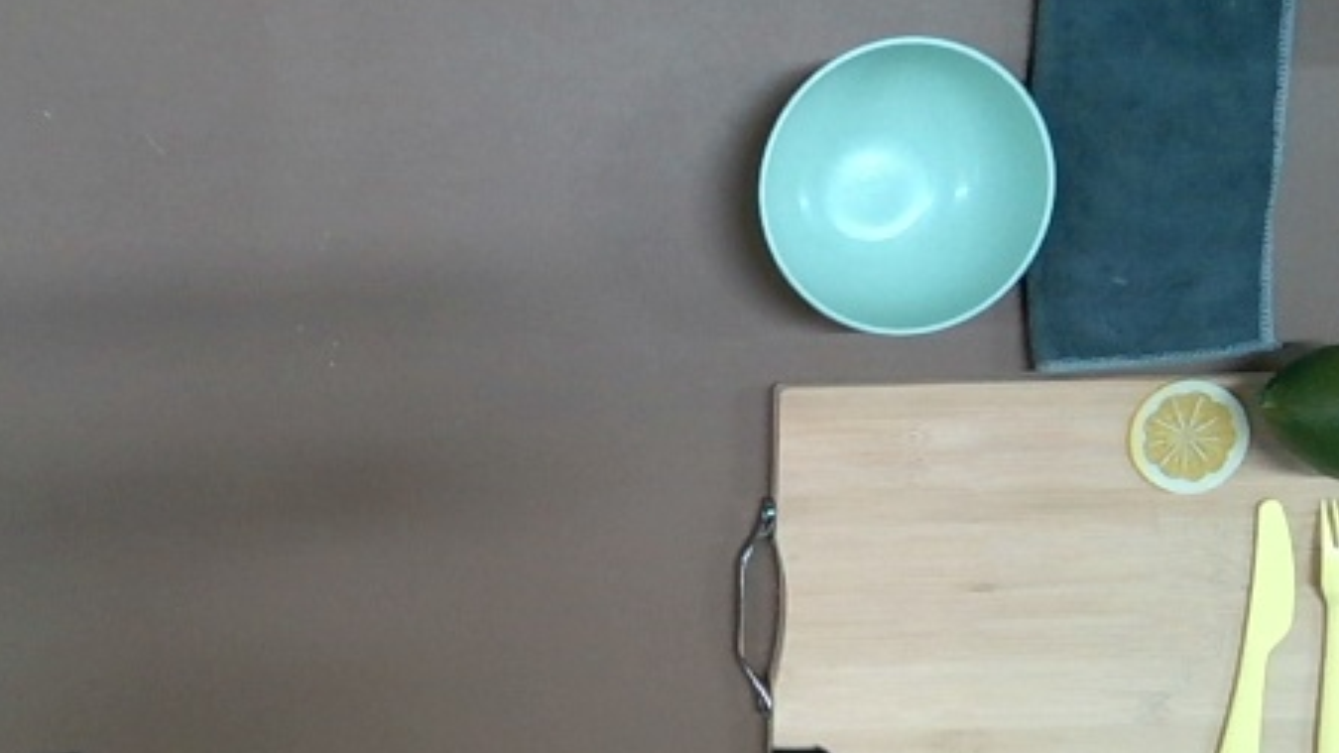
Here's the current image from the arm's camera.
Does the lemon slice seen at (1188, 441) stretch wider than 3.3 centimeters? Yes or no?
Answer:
yes
